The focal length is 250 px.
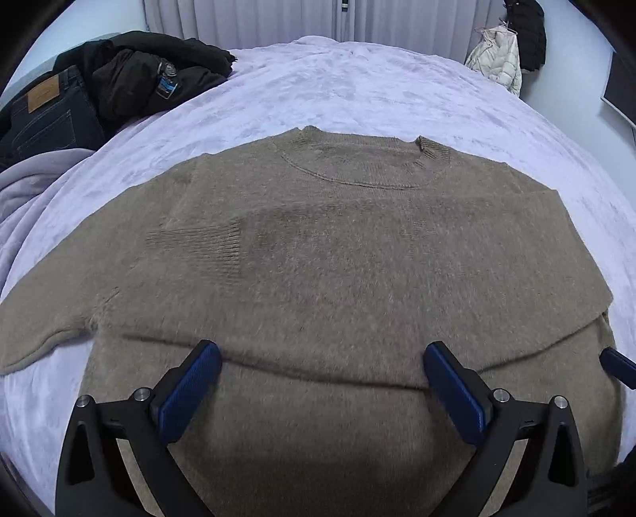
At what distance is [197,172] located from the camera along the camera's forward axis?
18.7cm

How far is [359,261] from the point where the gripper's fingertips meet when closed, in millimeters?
46

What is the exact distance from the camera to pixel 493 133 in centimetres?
25.9

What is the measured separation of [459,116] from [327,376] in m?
0.404

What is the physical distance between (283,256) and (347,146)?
0.140 metres

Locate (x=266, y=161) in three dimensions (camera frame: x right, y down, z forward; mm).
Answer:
(-46, -95, 195)

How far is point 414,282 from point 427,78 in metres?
0.591

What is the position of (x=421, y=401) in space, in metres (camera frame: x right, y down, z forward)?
(0.048, 0.060, 0.096)

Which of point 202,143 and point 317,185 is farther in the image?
point 202,143

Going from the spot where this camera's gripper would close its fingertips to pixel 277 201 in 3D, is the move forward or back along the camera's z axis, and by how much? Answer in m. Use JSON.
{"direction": "forward", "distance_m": 0.040}

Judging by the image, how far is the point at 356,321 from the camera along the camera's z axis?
0.379 feet

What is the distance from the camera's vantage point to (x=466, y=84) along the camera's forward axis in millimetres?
428

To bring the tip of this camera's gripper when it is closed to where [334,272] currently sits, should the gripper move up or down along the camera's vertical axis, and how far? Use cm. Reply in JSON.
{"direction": "up", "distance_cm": 3.4}

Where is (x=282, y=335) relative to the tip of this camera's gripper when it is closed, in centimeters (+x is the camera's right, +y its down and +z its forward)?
(-1.7, -0.5, -2.0)

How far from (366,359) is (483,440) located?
0.065 m

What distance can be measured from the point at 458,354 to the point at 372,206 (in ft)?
0.362

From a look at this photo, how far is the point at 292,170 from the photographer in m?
0.189

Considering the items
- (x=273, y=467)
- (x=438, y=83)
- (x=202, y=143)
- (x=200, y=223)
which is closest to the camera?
(x=273, y=467)

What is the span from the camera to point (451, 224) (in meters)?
0.152

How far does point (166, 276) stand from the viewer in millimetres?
125

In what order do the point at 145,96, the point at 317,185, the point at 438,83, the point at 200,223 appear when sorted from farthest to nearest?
the point at 438,83, the point at 145,96, the point at 317,185, the point at 200,223

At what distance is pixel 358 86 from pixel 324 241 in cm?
35.9

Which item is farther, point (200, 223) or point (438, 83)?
point (438, 83)

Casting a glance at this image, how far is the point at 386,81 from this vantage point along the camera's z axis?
14.71 inches

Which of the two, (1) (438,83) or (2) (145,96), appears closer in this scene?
(2) (145,96)

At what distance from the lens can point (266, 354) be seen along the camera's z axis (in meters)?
0.107

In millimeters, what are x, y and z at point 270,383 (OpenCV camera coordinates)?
(-22, 51, 102)
